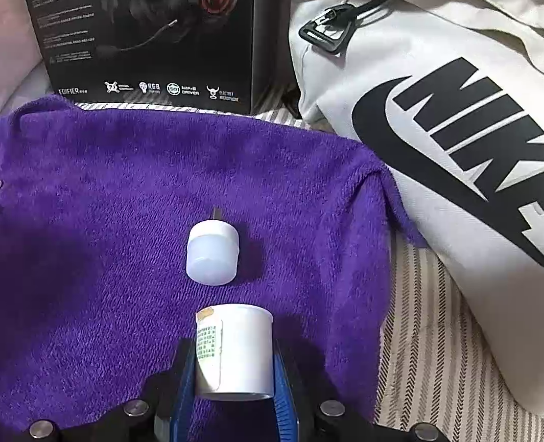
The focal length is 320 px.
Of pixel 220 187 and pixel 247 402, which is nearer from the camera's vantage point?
pixel 247 402

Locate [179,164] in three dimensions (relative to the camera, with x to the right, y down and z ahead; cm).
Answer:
(-5.5, -3.5, 18.3)

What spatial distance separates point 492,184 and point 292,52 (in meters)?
0.158

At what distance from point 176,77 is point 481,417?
0.994 ft

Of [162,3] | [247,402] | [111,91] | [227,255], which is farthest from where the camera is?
[111,91]

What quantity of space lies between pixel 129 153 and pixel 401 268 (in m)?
0.177

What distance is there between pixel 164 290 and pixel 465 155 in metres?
0.148

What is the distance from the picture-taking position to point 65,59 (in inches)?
8.59

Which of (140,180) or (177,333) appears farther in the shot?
(140,180)

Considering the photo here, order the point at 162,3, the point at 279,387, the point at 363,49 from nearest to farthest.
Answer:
the point at 279,387 < the point at 363,49 < the point at 162,3

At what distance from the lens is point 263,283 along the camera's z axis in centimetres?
14.3

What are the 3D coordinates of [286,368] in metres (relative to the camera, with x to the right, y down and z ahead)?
(0.005, 0.046, 0.091)

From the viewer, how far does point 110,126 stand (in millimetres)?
178

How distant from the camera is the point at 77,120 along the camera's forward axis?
0.584ft

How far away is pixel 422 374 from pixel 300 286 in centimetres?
7.5

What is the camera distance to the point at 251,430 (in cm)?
10.1

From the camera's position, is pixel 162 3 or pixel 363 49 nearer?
pixel 363 49

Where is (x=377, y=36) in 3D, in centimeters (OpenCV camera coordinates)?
(5.9, -10.2, 14.4)

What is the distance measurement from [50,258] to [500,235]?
220 mm

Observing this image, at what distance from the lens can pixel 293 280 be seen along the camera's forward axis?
0.145 metres

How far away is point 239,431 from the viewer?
10.1cm

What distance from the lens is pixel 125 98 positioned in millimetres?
249

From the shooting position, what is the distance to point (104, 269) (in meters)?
0.140
